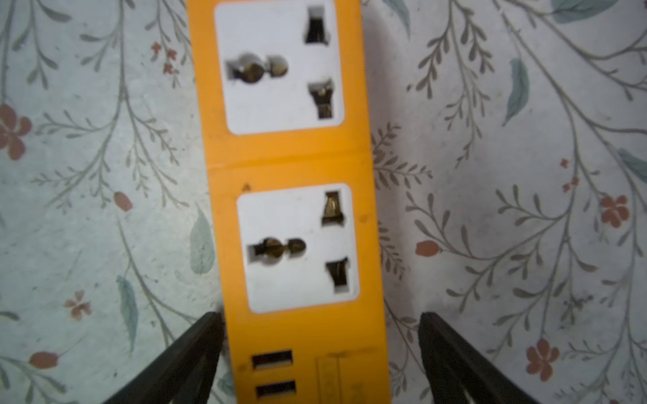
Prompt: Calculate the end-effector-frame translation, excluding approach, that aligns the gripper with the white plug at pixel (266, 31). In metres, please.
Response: 0.018 metres to the left / 0.099 metres up

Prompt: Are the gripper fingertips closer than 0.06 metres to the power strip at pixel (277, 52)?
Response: No

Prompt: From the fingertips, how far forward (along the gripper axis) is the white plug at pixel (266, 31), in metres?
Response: 0.020 metres

